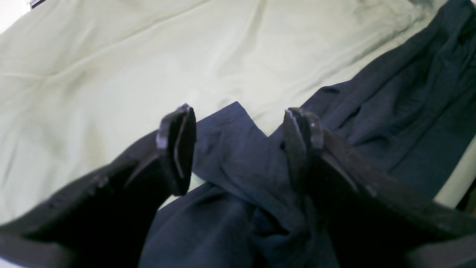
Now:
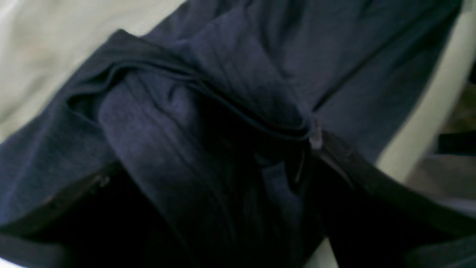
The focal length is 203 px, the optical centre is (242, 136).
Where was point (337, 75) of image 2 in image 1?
[385, 156]
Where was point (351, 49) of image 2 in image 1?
[394, 143]
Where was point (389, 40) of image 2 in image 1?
[420, 141]
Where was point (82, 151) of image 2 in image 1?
[246, 169]
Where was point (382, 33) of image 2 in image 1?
[415, 137]
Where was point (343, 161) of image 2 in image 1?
on the gripper
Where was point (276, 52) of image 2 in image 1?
[349, 138]
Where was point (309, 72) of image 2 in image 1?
[368, 151]
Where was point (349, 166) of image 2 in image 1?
on the gripper
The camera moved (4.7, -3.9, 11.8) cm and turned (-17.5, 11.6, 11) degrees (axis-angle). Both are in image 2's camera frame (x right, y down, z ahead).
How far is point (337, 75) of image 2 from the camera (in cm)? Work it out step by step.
Same point in image 1: (385, 156)
Lens distortion: small
Without the rotation = (385, 156) rotated by (17.5, -11.6, -11) degrees = (330, 73)
Parallax in x = 330 - 337 = -7 px, too small to triangulate
Depth by eye ≈ 13.2 cm
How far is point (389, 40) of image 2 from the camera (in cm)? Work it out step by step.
Same point in image 1: (420, 141)
Lens distortion: small
Without the rotation = (420, 141) rotated by (17.5, -11.6, -11) degrees = (358, 53)
Parallax in x = 358 - 389 = -31 px
Pixels from centre = 358 - 242 = 116 px
Depth = (focal length * move right - pixels from centre * move ahead) / parallax = (203 * 4.7 - 116 * 11.8) / (-31) = (954.1 - 1368.8) / (-31) = -414.7 / (-31) = 13.4 cm
